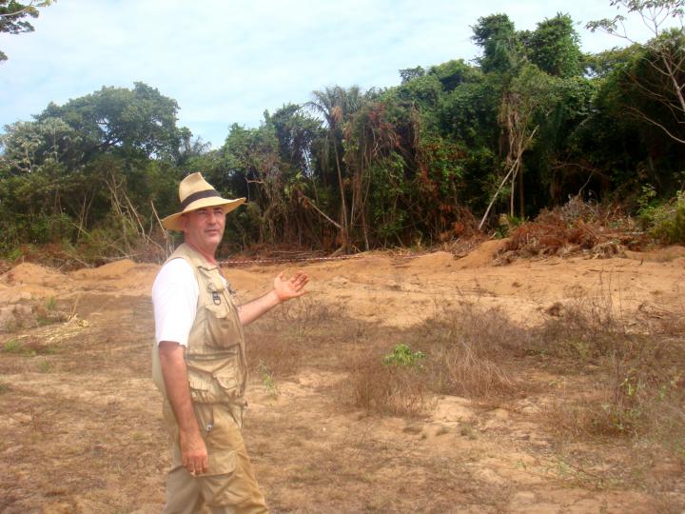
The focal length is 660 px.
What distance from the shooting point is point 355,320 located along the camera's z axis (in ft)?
28.3

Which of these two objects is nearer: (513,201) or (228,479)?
(228,479)

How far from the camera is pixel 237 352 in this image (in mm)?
2482

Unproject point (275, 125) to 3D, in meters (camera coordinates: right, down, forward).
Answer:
(-1.84, -3.61, 18.12)

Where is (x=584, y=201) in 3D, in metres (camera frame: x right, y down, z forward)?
(5.40, -1.24, 14.75)

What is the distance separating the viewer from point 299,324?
831 centimetres

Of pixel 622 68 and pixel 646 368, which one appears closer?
pixel 646 368

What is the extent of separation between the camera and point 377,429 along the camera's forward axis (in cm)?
453

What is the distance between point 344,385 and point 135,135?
17.9 metres

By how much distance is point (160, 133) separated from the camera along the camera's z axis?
71.2 ft

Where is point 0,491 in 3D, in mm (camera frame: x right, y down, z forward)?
(-1938, 1329, 3750)

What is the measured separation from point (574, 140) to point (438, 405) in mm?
11314

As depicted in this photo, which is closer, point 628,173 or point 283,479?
point 283,479

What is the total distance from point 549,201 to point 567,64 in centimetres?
536

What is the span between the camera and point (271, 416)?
5059 mm

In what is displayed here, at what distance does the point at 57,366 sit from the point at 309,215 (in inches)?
427

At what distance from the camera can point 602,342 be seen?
5.89 meters

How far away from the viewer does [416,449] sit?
163 inches

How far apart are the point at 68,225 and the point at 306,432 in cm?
1777

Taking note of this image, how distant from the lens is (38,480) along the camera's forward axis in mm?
3914

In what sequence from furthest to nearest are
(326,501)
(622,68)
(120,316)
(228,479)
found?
1. (622,68)
2. (120,316)
3. (326,501)
4. (228,479)

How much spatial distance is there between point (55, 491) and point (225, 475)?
6.35ft

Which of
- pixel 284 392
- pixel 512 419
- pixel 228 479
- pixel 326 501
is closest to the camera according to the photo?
pixel 228 479
